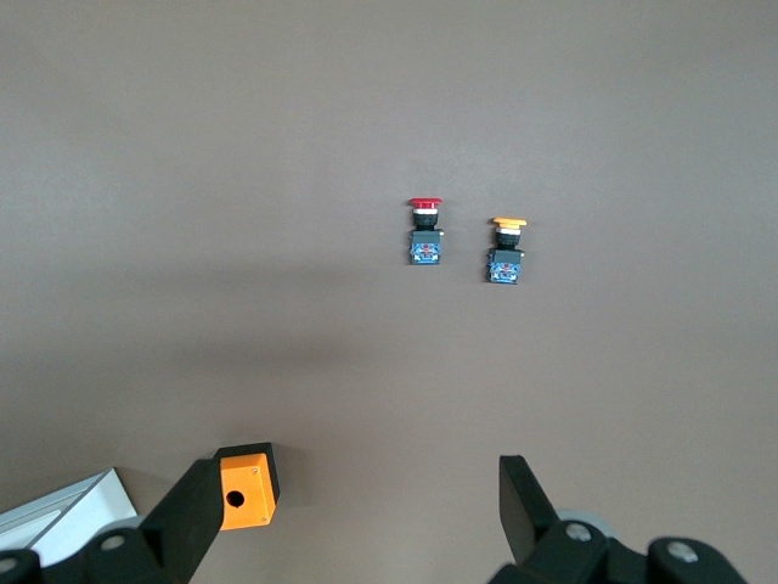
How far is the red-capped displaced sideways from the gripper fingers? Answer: Roughly 5.0 centimetres to the right.
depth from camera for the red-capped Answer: About 54.4 centimetres.
